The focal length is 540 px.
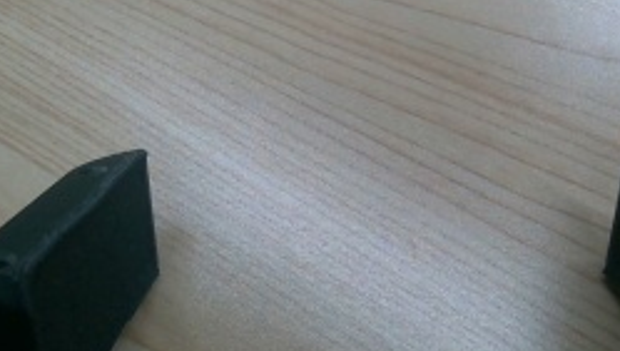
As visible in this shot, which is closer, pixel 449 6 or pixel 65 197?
pixel 65 197

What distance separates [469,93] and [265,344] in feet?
0.219

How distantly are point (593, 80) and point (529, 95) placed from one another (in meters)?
0.016

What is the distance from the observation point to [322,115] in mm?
116

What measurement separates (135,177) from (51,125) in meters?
0.047

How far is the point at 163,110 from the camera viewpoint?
11.8 cm

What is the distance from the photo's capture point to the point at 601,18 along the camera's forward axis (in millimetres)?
123

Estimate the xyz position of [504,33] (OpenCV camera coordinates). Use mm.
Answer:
(45, -33, 123)

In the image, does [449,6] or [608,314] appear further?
[449,6]

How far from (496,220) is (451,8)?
5.4cm

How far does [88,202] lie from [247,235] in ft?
0.128

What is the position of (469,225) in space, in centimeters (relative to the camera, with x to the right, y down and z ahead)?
(3.1, 1.0, 10.4)

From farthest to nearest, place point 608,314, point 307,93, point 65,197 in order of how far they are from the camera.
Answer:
point 307,93 > point 608,314 > point 65,197

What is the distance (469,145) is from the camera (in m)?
0.111

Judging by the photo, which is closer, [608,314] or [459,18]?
[608,314]

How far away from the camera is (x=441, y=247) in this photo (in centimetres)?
10.2

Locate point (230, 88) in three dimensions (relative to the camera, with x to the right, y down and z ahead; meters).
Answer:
(-0.017, -0.019, 0.120)

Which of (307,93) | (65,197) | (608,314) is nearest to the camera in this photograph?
(65,197)

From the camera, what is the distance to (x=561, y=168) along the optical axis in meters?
0.108

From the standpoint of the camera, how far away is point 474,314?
0.097 meters

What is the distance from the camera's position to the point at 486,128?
0.369 feet

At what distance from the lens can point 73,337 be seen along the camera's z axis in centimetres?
6.8
